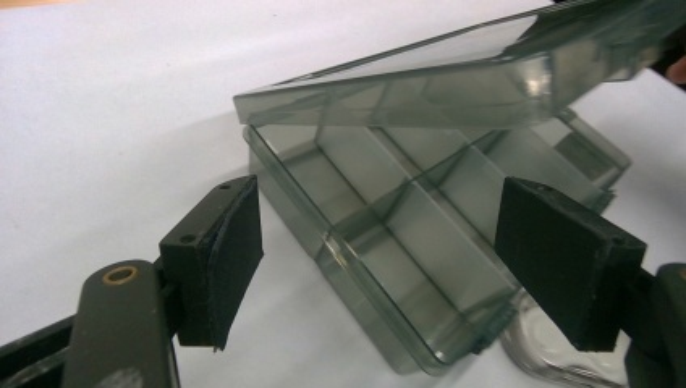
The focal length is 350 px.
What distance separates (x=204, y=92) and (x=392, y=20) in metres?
0.194

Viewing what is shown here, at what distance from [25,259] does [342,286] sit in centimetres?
13.1

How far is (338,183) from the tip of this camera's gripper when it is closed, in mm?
92

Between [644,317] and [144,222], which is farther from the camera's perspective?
[144,222]

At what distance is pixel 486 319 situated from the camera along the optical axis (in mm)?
135

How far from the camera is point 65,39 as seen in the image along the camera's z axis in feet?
0.690

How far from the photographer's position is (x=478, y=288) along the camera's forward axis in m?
0.157

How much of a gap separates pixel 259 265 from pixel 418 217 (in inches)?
3.10

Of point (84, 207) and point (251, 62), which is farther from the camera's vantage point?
point (251, 62)

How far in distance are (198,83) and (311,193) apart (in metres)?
0.103

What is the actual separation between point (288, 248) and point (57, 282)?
0.095m

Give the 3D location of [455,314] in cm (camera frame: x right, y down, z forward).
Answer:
(5.6, 6.0, 17.3)

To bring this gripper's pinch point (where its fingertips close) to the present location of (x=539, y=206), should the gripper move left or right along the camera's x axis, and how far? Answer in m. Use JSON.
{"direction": "right", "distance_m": 0.037}

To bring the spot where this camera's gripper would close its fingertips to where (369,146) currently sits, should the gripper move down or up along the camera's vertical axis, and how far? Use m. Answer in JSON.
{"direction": "up", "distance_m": 0.026}

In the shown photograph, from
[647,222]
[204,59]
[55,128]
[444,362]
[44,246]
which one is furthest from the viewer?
[647,222]

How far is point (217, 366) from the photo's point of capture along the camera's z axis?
13.9cm

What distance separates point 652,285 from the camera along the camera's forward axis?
0.208 ft

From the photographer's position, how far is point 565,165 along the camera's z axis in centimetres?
20.1

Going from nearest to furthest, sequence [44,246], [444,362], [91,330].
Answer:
[91,330] < [444,362] < [44,246]

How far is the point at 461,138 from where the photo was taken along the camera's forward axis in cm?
19.0

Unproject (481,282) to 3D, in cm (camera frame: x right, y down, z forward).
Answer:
(6.1, 3.9, 15.4)

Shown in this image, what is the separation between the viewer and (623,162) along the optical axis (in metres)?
0.215

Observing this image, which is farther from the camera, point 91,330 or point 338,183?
point 338,183

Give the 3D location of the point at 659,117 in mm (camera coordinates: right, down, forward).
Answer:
(310, -76, 342)

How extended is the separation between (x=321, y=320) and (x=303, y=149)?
9.9 centimetres

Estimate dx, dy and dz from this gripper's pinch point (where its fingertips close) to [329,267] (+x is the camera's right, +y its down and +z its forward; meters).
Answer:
(-0.016, 0.031, 0.048)

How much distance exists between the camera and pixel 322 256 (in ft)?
0.521
